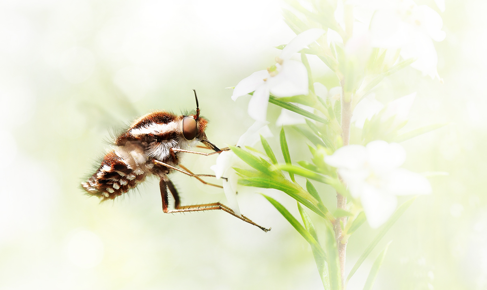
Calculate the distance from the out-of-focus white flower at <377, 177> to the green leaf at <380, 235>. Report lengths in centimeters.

0.8cm

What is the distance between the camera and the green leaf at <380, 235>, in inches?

1.3in

